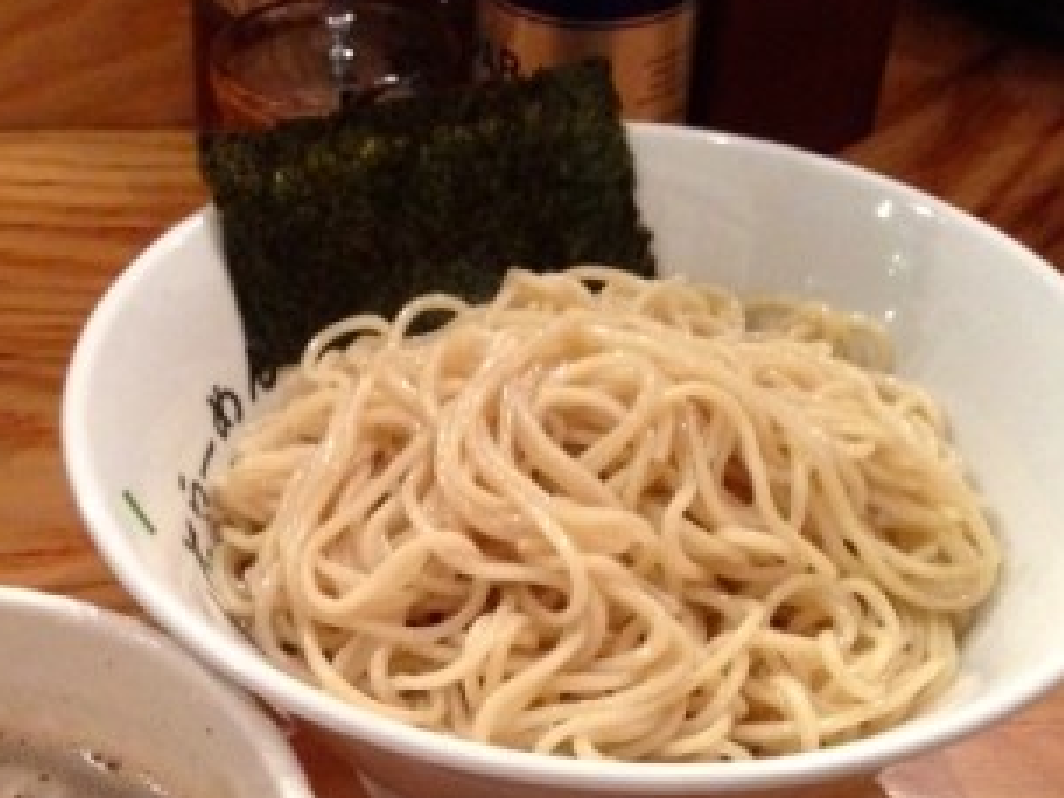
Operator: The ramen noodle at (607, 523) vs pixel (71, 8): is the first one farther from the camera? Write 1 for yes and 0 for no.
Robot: 0
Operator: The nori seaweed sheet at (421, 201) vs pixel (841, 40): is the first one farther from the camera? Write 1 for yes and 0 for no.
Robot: 0
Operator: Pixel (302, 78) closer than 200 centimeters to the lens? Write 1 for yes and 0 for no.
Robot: 1
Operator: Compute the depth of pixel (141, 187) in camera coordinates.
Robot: The camera is 83.4 centimeters from pixel (141, 187).
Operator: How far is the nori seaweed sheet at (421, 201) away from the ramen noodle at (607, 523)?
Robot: They're about 10.9 centimeters apart.
